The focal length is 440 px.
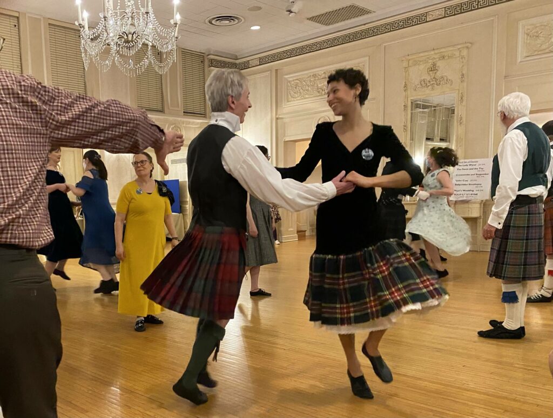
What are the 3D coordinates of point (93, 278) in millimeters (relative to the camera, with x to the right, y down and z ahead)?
(-2212, 846, 5297)

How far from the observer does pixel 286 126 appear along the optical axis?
930 cm

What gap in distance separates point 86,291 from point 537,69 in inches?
258

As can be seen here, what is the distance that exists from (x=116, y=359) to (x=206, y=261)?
4.17 feet

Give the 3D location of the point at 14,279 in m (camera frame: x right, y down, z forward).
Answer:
(-0.61, 0.16, 1.02)

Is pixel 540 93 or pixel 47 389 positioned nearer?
pixel 47 389

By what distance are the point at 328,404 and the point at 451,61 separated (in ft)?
21.2

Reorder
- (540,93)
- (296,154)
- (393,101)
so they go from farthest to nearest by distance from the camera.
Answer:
1. (296,154)
2. (393,101)
3. (540,93)

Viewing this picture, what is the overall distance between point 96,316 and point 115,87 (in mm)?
5974

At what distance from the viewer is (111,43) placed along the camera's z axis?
585cm

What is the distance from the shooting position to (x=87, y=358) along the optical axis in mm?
2668

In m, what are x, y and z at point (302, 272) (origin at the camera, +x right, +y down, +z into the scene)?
(0.32, 0.79, 5.43)

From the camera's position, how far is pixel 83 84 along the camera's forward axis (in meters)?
8.08

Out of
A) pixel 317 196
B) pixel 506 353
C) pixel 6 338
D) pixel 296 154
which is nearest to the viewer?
pixel 6 338

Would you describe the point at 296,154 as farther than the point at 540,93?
Yes

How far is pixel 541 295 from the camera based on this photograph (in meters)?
3.78

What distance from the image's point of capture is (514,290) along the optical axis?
2.79 meters

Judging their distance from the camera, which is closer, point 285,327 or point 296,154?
point 285,327

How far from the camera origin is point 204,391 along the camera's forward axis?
7.11 ft

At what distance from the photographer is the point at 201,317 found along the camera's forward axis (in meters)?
1.79

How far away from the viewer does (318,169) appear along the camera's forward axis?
33.9 feet

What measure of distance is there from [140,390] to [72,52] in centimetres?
746

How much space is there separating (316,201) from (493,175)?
1708 mm
